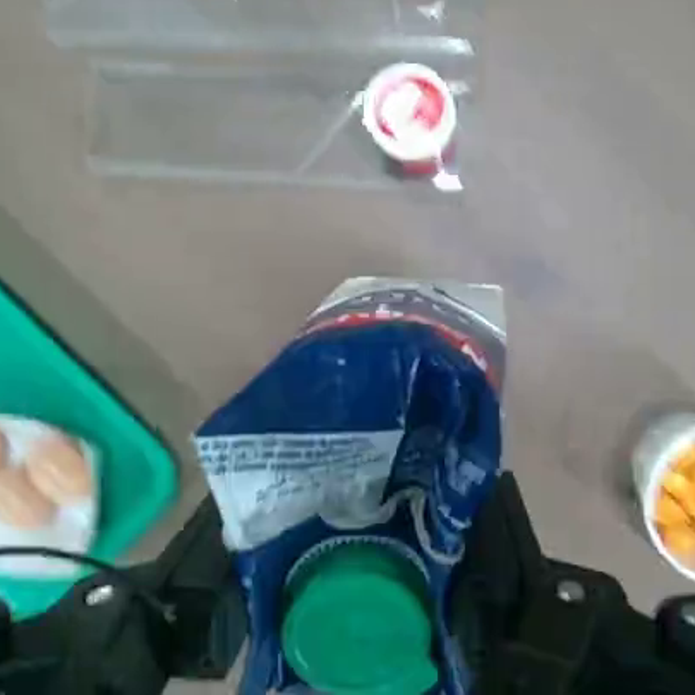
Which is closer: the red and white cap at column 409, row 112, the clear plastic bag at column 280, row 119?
the red and white cap
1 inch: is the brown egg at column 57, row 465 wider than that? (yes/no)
yes
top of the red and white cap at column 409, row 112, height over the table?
4.4 inches
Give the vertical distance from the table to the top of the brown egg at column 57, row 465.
1.4 inches
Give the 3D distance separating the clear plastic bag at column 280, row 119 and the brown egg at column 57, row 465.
13.0 inches
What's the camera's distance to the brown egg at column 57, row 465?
20.8 inches
